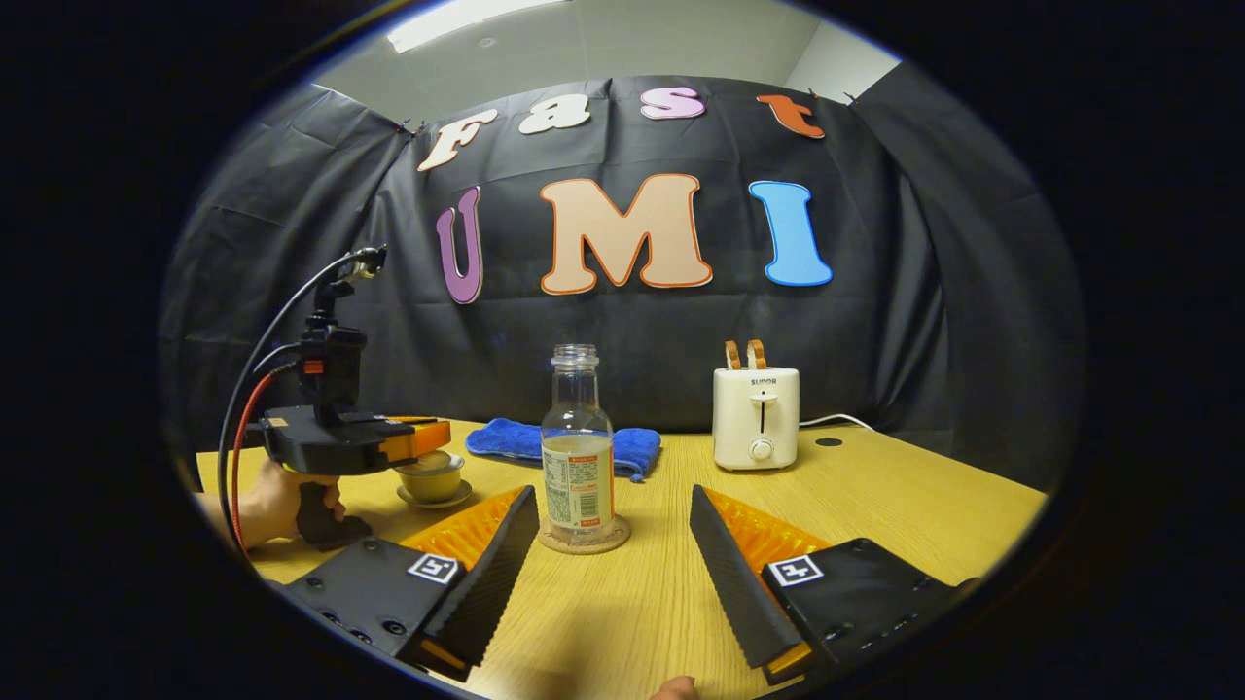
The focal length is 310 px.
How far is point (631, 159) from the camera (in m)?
0.68
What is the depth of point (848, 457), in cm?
42.6
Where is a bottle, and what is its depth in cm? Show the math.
Location: (577, 431)
Edge pixels: (542, 446), (612, 443)
Size in pixels = √((612 - 542)² + (446 - 443)²) = 70 px
Actual size ≈ 6.2 cm
Distance = focal length × actual size / size in pixels = 310 × 6.2 / 70 = 27.5 cm
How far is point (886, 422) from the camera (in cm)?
58.7
